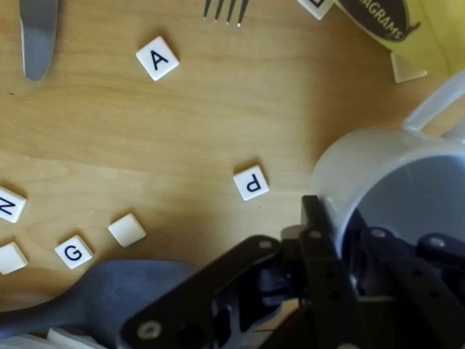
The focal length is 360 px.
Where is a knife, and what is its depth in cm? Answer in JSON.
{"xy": [37, 64], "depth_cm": 21.0}
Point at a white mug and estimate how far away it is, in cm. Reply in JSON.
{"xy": [424, 184], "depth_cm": 19.8}
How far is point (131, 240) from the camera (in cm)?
24.4
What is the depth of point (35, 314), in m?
0.245
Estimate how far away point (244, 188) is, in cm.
23.4
